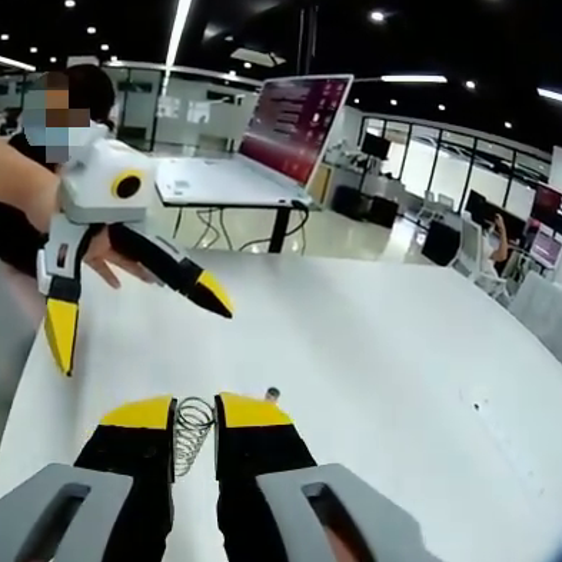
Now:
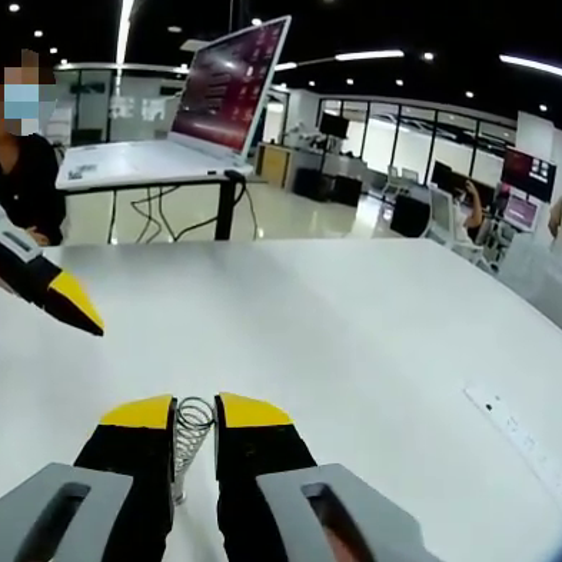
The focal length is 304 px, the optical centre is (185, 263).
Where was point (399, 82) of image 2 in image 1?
[441, 107]
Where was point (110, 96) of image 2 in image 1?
[158, 96]
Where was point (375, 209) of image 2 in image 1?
[409, 232]
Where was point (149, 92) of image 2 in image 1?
[195, 95]
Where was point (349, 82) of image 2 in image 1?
[393, 102]
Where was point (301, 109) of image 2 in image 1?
[344, 126]
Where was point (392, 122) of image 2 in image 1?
[432, 145]
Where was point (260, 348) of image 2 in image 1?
[310, 340]
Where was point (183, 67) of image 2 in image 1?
[232, 75]
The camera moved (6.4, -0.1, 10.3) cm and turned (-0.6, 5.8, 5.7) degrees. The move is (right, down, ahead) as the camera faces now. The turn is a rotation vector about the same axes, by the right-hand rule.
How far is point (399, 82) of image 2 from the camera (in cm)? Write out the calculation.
Match in image 1: (441, 107)
Lens distortion: too large to triangulate
Depth by eye: about 373.4 cm
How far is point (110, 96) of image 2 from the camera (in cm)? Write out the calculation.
Match in image 1: (158, 96)
Lens distortion: too large to triangulate
Depth by eye: about 489.2 cm
